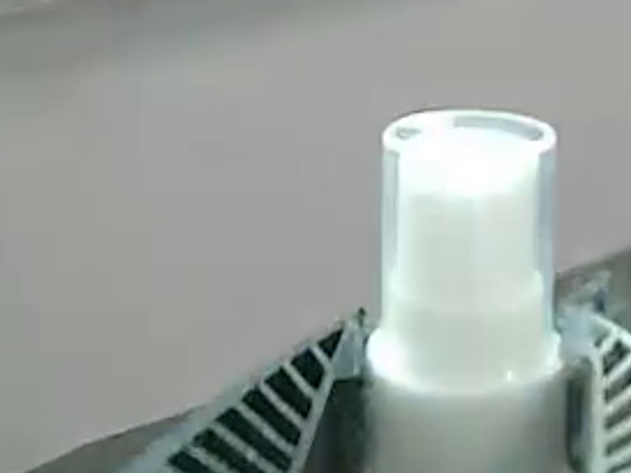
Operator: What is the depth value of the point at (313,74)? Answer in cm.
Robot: 49.5 cm
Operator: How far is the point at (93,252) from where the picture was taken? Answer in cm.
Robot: 48.8 cm
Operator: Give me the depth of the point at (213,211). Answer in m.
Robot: 0.506 m
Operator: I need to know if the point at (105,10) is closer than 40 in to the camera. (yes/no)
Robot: yes
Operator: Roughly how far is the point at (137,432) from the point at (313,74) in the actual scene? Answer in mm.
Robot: 202 mm
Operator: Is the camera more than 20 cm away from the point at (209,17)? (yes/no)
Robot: yes
